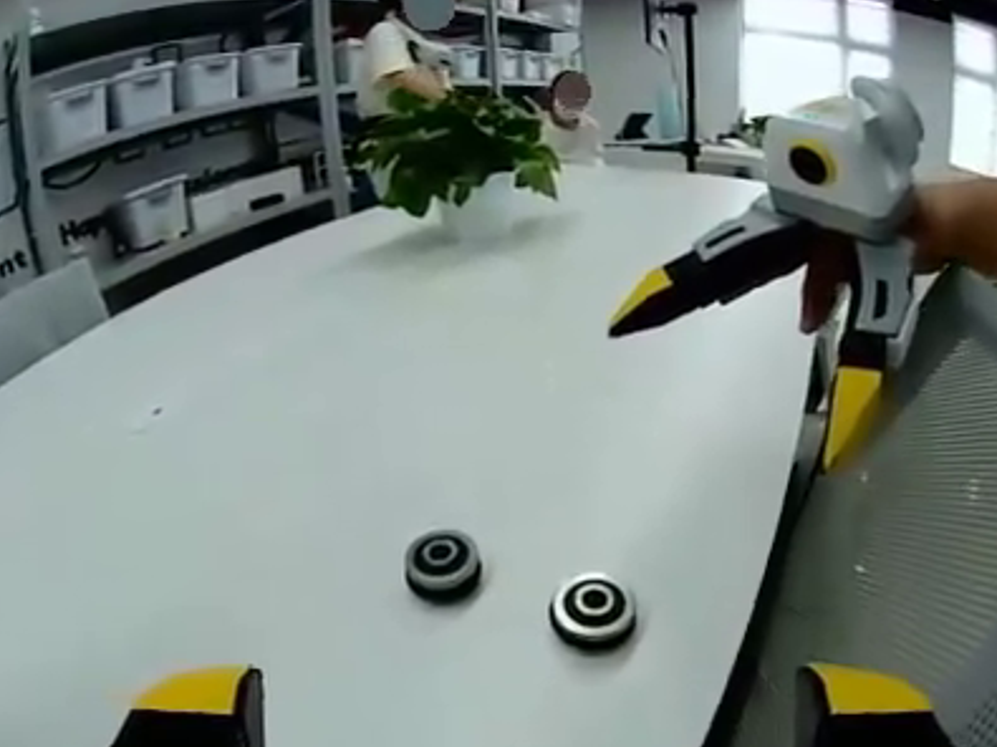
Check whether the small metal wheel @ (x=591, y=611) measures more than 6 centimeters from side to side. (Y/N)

N

